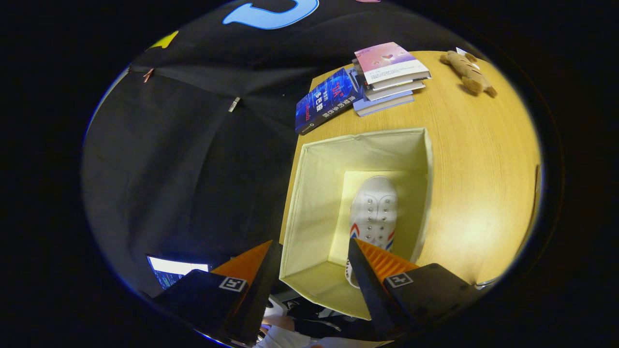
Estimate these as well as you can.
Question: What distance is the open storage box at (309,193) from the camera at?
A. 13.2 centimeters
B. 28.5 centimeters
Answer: B.

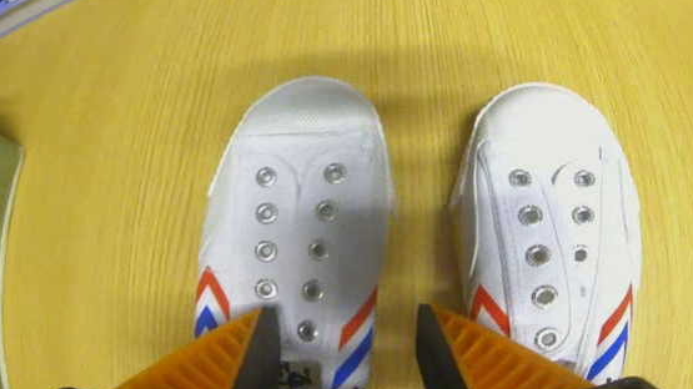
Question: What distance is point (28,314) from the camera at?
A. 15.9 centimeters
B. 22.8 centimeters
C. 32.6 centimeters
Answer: B.

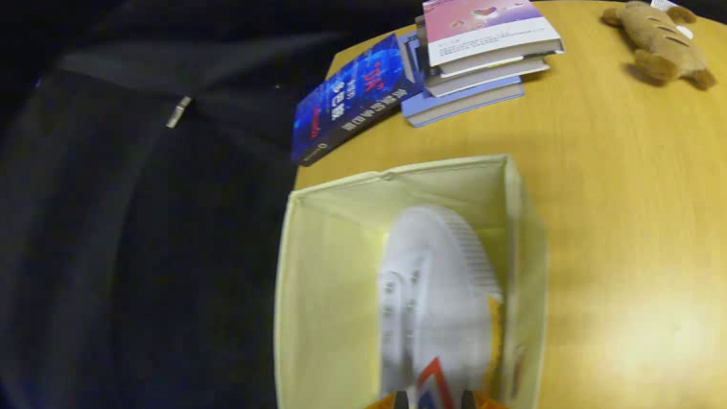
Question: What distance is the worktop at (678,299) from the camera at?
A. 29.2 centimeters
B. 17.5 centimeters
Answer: B.

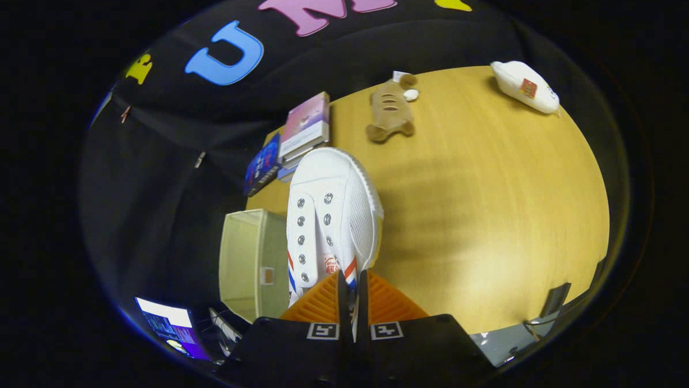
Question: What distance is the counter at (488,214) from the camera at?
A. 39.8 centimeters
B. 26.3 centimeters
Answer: B.

